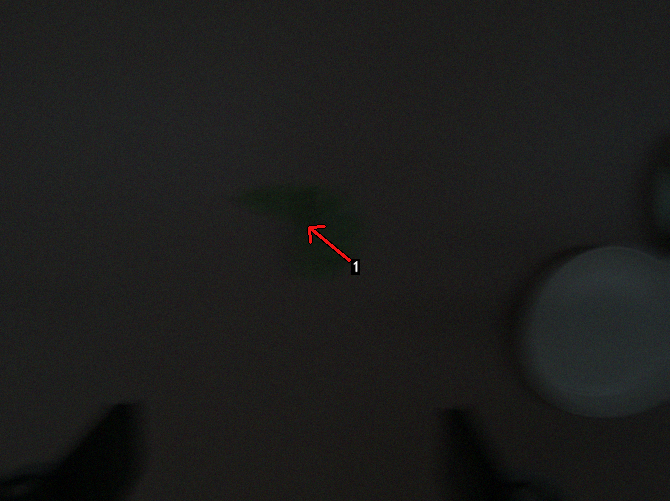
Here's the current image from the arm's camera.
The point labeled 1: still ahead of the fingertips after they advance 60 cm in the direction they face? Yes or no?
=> no
